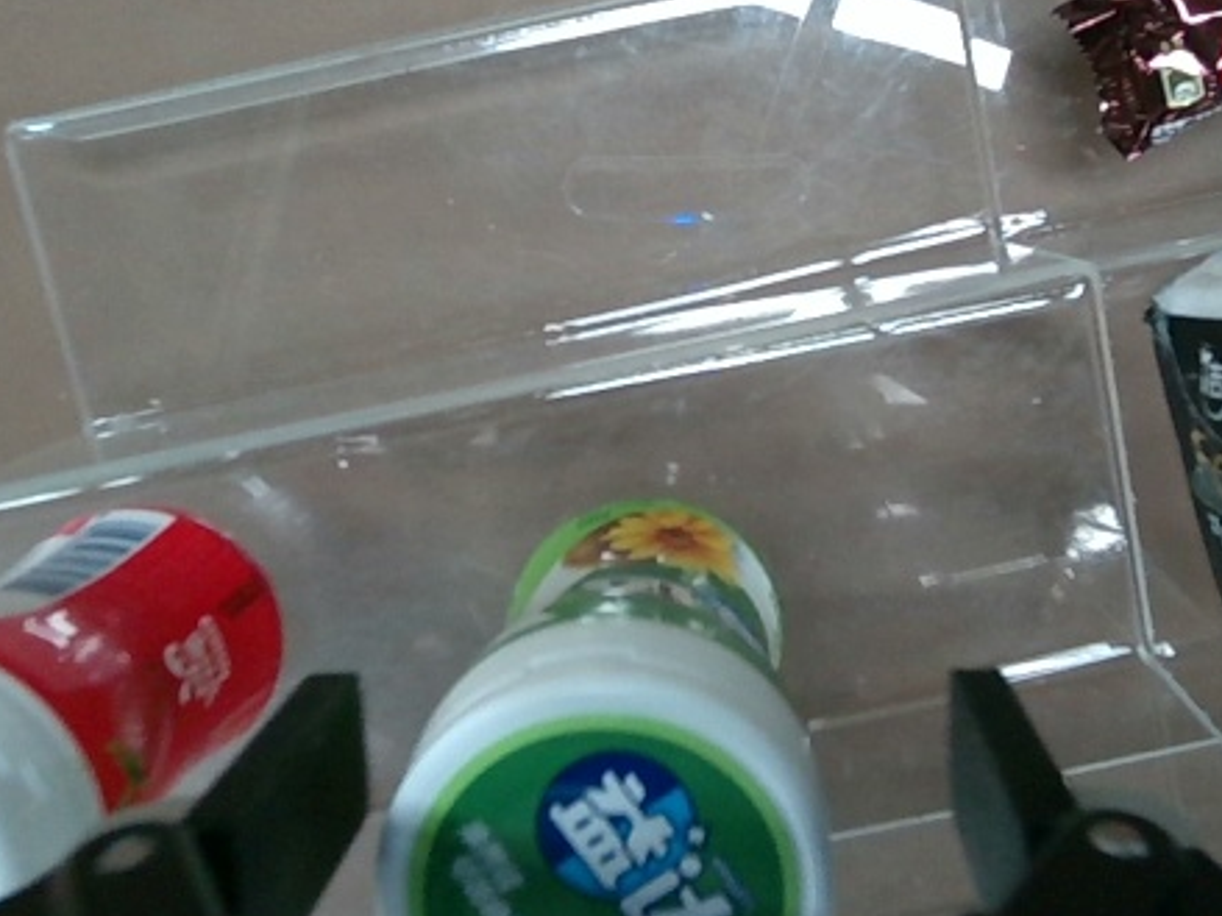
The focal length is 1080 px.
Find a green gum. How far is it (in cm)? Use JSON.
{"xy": [608, 800], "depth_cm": 12.2}
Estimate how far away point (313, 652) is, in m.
0.290
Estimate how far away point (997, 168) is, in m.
0.282
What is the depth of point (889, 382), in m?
0.285
